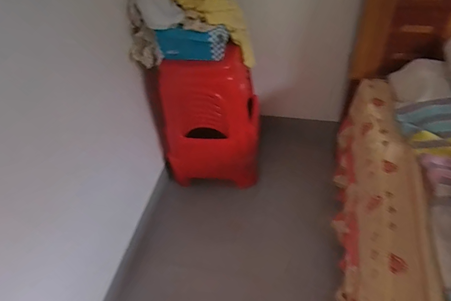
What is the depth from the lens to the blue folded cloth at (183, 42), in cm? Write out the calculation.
Opposite edges: (156, 42), (210, 43)
Physical span across the line of sight ~ 18.2 cm
Span in the image = sqrt((210 - 156)**2 + (43 - 42)**2) = 54 px
Focal length ~ 330 px
Distance from the camera = focal length * physical span / span in the image = 330 * 18.2 / 54 = 111.2 cm
